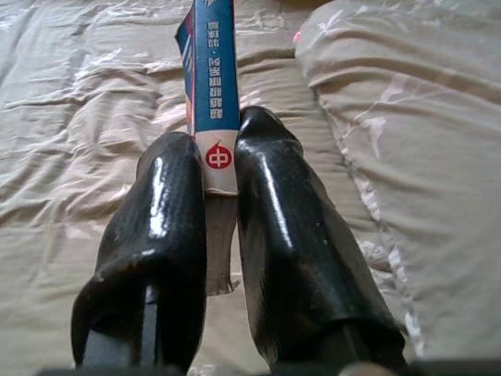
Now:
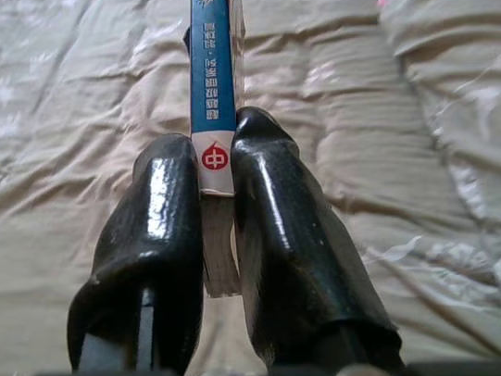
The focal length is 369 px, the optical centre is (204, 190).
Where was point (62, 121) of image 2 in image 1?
[8, 147]
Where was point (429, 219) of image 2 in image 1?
hidden
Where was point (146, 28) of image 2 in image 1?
[87, 54]
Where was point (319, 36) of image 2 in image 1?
[247, 67]
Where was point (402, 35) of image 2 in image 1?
[313, 70]
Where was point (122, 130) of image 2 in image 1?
[71, 154]
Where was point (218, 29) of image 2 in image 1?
moved
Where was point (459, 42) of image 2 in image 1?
[356, 79]
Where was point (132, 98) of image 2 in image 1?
[78, 123]
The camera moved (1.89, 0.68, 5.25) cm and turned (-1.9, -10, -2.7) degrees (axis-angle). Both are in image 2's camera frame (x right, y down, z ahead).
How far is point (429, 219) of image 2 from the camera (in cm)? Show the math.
Match in image 1: hidden, so can't triangulate
Depth ≈ 36.0 cm
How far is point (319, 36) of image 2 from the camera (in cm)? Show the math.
Match in image 1: (247, 67)
Lens distortion: small
Without the rotation = (247, 67) rotated by (1.9, 10, 2.7) degrees = (322, 52)
Disparity in y = 52 - 36 = 16 px
Pixels from centre = 52 - 190 = -138 px
Depth = (focal length · move down - pixels from centre · move ahead) / disparity = (369 · 0.68 - (-138) · 5.25) / 16 = (250.92 - (-724.5)) / 16 = 975.42 / 16 = 61.0 cm
